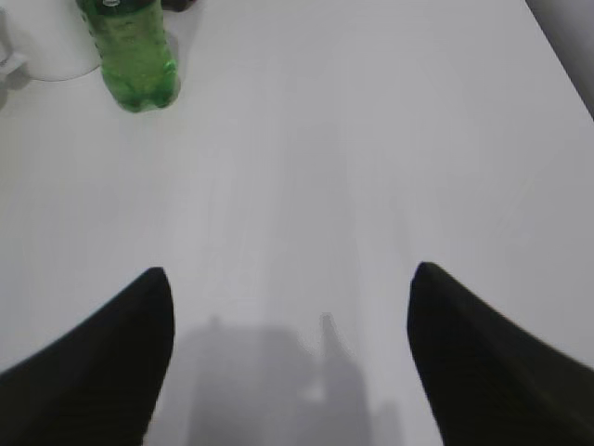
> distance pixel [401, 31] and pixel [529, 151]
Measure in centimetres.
16.2 centimetres
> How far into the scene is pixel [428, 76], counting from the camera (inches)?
14.9 inches
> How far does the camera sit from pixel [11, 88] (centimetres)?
35.4 centimetres
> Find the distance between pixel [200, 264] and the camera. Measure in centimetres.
27.5 centimetres
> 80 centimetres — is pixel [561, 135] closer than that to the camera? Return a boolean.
True
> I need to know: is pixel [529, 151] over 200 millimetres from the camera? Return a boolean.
True
